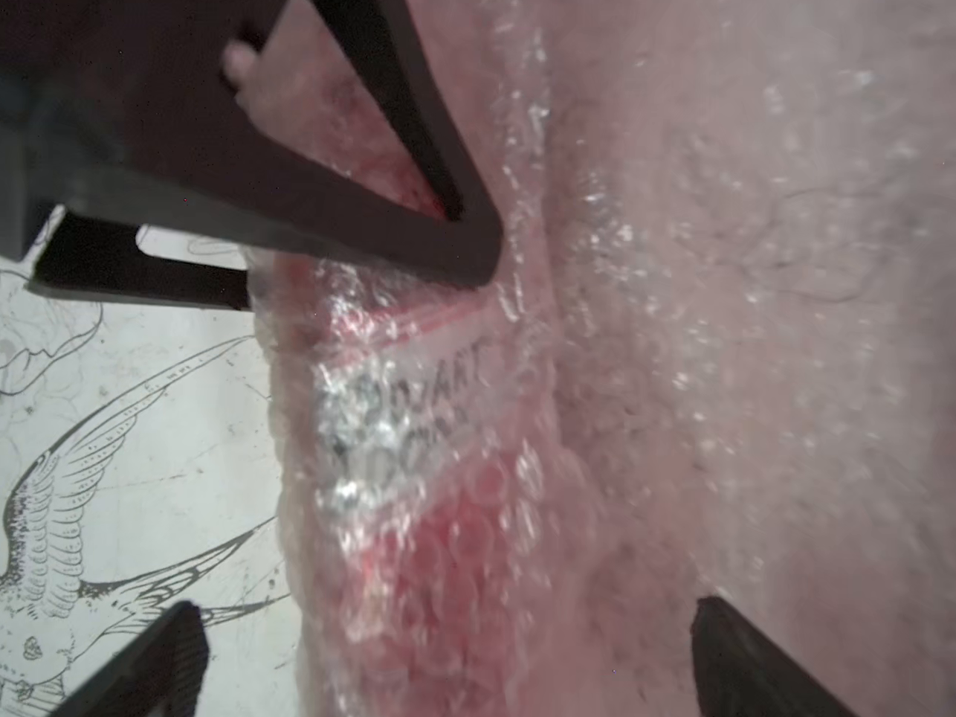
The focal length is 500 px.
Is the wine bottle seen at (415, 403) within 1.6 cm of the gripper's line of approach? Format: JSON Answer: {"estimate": false}
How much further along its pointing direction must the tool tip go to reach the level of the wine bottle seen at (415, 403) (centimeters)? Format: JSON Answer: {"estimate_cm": 2.7}
